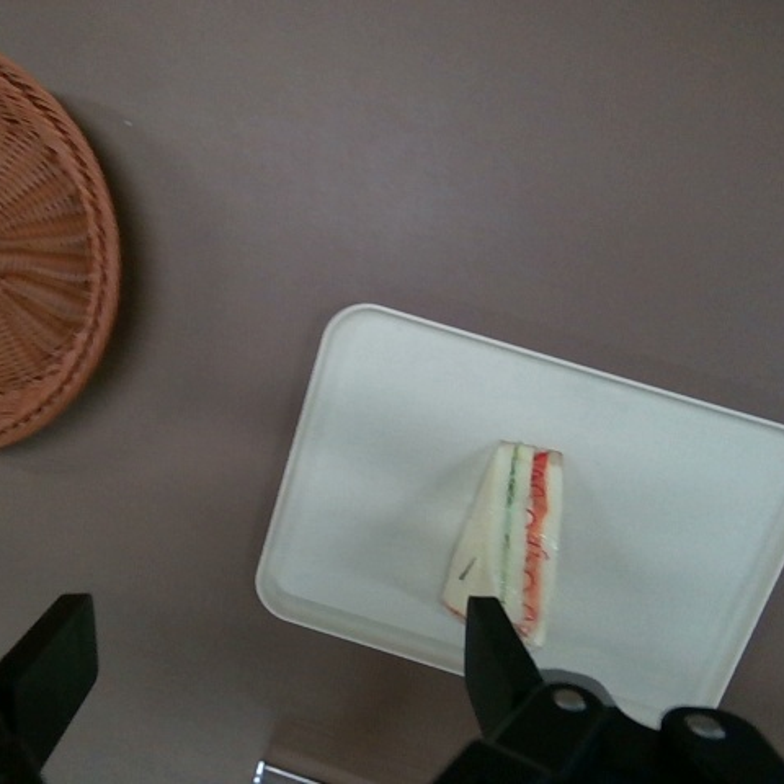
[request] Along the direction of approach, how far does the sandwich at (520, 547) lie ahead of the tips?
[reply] Approx. 25.3 cm.
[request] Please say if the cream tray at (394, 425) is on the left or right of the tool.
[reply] right
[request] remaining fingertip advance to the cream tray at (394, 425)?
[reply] Approx. 32.6 cm.
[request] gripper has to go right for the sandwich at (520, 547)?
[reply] yes
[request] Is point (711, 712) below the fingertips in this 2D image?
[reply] Yes.
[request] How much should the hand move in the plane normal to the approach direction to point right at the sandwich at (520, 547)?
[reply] Right 14.1 cm, then down 9.1 cm.
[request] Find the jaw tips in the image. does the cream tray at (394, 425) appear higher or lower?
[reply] Higher.
